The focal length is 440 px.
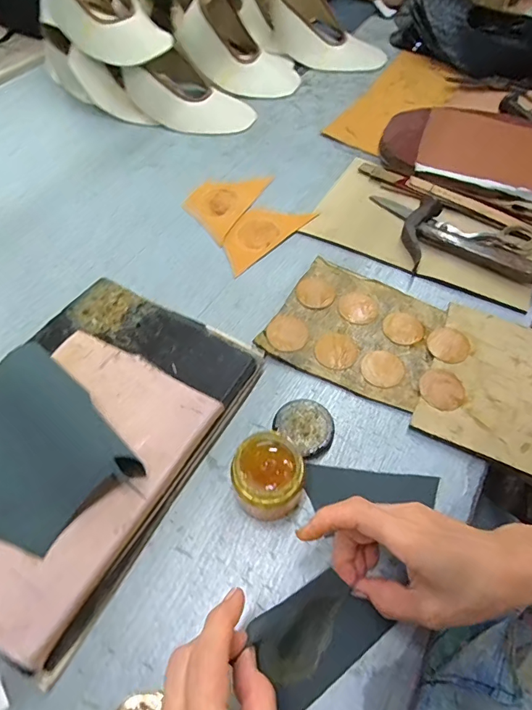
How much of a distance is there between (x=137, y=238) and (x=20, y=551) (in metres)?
0.387

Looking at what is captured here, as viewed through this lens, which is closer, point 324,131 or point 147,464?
point 147,464

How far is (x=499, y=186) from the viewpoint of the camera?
583 millimetres

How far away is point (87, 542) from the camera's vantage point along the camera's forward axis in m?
0.341

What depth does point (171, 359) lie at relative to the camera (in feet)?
1.403

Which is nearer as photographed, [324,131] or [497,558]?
[497,558]

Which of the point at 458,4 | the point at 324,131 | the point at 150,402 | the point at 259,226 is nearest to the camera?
the point at 150,402

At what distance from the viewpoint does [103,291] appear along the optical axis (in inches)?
18.44

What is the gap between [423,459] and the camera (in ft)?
1.347

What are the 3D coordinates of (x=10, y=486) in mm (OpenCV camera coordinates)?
(-198, 102, 357)

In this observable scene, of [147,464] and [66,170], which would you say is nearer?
[147,464]

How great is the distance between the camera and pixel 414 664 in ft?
1.083

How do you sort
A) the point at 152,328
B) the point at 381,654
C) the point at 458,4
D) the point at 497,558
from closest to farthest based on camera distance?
1. the point at 497,558
2. the point at 381,654
3. the point at 152,328
4. the point at 458,4

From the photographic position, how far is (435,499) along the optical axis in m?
0.391

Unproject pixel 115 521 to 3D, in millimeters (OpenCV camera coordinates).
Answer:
(-115, 128, 348)

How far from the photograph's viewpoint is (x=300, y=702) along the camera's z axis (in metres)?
0.313

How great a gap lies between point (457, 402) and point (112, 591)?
1.135 feet

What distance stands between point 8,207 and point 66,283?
0.179 m

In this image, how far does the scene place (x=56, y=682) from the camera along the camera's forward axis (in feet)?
1.066

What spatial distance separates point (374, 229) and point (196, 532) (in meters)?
0.434

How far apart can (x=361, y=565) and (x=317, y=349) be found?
0.702 ft

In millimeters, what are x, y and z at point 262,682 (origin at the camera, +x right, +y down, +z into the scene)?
(-2, 192, 263)

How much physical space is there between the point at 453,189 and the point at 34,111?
2.238 ft
